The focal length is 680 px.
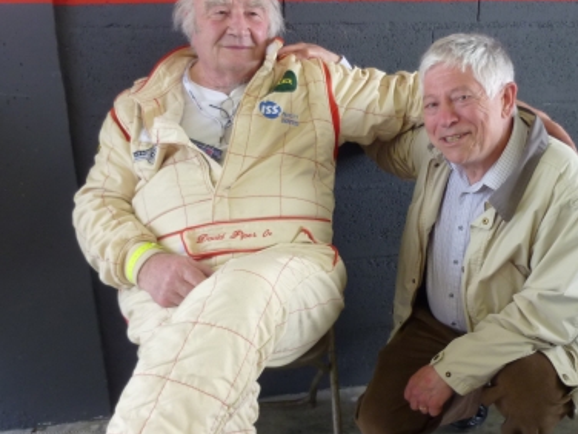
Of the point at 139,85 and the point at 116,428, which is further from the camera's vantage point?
the point at 139,85

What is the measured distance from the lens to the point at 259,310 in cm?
138

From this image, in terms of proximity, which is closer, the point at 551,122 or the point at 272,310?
the point at 272,310

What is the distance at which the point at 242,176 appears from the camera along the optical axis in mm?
1725

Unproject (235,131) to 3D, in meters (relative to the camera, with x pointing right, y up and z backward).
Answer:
(-0.13, 0.22, -1.73)

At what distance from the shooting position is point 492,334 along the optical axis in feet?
5.04

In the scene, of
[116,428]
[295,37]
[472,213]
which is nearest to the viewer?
[116,428]

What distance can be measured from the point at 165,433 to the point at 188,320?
225 mm

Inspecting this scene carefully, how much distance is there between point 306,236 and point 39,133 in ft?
2.61

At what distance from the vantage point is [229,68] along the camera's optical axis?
5.84 ft

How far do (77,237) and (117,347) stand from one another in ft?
1.42

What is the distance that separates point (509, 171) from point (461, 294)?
13.8 inches

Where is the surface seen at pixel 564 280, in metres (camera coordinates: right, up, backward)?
(0.62, -0.14, -1.48)

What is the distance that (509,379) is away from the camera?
1593 mm

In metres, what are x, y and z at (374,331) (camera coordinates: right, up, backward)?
(0.29, -0.39, -2.28)

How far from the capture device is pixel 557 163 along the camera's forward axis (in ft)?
4.97

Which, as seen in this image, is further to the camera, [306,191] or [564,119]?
[564,119]

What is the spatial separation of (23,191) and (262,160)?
2.32 feet

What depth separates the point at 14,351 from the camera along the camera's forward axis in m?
2.10

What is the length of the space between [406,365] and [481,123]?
69 centimetres

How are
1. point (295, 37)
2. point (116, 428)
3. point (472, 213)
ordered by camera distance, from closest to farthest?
point (116, 428), point (472, 213), point (295, 37)

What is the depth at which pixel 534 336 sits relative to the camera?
153 cm

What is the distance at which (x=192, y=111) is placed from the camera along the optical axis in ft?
5.97
